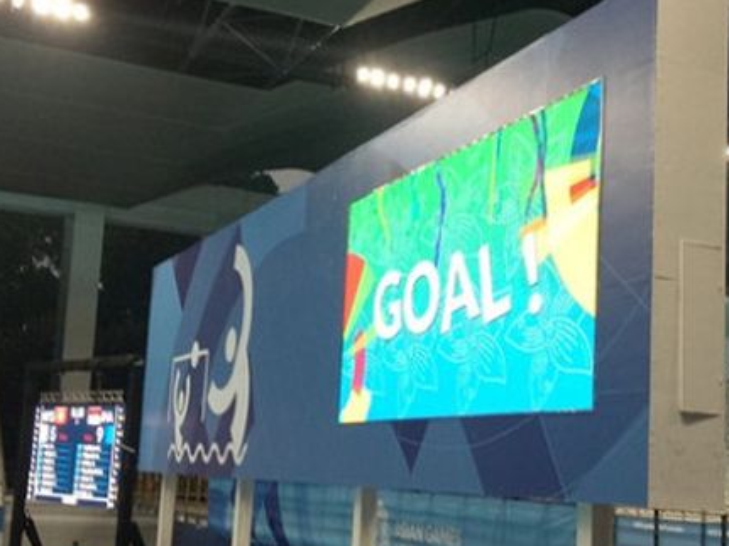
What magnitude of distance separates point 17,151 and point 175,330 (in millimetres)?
8756

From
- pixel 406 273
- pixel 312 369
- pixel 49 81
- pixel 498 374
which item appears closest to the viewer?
pixel 498 374

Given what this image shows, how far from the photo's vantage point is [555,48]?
20.4ft

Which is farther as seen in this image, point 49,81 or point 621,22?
point 49,81

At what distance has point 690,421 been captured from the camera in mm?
5117

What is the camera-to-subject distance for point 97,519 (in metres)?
21.1

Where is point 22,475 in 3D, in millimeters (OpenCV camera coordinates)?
(-5537, 3296, 19006)

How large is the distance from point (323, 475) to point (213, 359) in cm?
347

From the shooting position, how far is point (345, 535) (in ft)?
39.3

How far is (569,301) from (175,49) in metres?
10.3

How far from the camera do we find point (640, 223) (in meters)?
5.23

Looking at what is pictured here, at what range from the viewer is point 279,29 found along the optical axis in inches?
597

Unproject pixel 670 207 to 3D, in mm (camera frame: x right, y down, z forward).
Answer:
(1396, -301, 5206)

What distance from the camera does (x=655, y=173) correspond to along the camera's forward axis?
5191mm

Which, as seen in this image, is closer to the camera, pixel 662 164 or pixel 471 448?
pixel 662 164

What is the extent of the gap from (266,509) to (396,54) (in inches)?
263

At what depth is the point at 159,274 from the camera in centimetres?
1482

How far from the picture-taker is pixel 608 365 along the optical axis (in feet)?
17.5

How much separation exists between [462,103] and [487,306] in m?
1.49

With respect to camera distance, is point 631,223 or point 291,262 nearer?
point 631,223

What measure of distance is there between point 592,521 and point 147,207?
20.9 m

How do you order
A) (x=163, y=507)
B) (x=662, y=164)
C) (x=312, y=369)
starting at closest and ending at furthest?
(x=662, y=164) → (x=312, y=369) → (x=163, y=507)

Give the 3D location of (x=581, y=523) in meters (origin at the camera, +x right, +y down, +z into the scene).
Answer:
(1.12, 1.30, 5.93)
